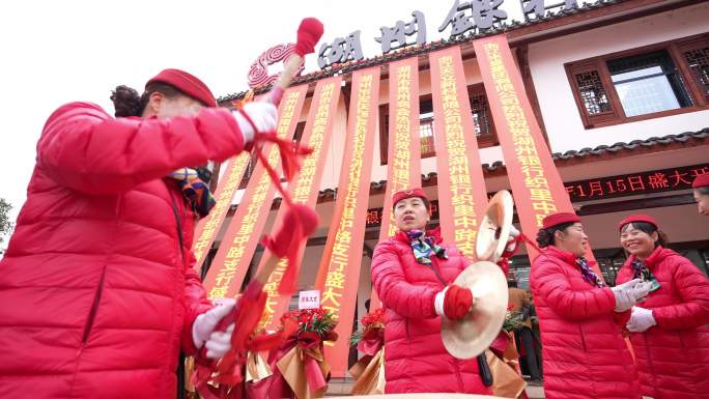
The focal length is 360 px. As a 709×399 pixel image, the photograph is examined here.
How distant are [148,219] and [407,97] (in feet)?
19.1

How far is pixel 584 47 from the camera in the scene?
6.87 m

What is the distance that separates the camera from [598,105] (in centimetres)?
632

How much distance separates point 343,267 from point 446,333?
2.99 m

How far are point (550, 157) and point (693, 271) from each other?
7.74ft

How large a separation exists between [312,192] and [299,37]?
170 inches

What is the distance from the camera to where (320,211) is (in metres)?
6.66

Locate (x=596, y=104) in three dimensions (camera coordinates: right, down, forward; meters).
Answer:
(4.32, -1.70, 6.34)

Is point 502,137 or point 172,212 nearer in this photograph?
point 172,212

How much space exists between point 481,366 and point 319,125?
5.22 meters

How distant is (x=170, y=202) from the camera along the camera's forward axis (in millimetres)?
1144

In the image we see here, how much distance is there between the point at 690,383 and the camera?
2.27 meters

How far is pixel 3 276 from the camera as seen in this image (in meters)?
0.92

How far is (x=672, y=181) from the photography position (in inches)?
204

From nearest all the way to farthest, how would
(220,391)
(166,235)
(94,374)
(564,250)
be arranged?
1. (94,374)
2. (166,235)
3. (564,250)
4. (220,391)

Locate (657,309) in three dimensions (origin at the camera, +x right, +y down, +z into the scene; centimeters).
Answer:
(209, 76, 246)

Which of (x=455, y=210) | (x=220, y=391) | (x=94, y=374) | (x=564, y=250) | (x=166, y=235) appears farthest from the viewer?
(x=455, y=210)

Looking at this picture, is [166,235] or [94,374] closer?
[94,374]

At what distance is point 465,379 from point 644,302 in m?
1.86

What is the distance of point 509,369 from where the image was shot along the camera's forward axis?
2.87 meters

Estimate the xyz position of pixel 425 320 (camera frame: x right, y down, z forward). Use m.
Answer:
(0.37, 0.64, 1.87)

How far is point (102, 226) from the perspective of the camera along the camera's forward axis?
976mm
